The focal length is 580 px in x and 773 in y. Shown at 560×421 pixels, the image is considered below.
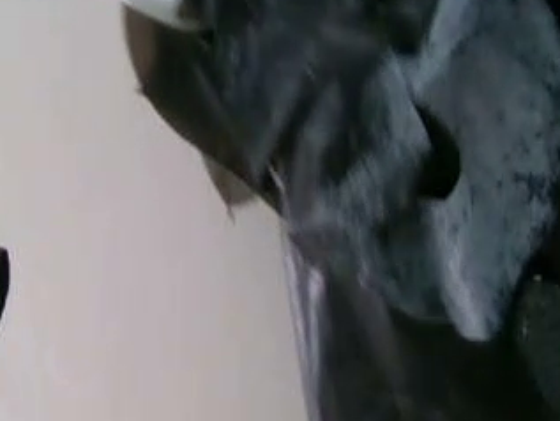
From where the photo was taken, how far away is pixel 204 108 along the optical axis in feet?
0.505

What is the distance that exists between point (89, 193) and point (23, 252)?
0.222ft

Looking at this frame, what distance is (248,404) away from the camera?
0.274 meters

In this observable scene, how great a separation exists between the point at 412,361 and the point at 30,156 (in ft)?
0.643

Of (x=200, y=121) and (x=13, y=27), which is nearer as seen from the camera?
(x=200, y=121)

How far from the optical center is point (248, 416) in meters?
0.279

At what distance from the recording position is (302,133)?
0.429 ft

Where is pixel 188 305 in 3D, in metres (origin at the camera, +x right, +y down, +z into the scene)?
(-0.042, 0.032, 0.260)

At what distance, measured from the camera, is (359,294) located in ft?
0.454

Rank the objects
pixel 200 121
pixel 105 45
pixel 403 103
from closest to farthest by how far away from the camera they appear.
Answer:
pixel 403 103, pixel 200 121, pixel 105 45

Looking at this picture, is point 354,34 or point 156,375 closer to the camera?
point 354,34

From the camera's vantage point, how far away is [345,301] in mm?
141

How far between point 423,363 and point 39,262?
22.1 centimetres

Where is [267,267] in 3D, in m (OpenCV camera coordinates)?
(-0.005, 0.017, 0.231)

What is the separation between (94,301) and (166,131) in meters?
0.102

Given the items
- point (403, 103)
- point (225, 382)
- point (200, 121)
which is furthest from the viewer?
point (225, 382)

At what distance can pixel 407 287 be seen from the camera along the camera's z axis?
132 millimetres

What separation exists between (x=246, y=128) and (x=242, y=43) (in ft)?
0.054

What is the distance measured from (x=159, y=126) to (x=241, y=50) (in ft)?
0.279

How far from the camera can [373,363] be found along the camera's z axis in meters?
0.146

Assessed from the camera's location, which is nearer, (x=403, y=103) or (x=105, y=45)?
(x=403, y=103)

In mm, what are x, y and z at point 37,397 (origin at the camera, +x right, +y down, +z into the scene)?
(-159, 92, 356)

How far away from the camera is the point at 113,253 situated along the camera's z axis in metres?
0.266
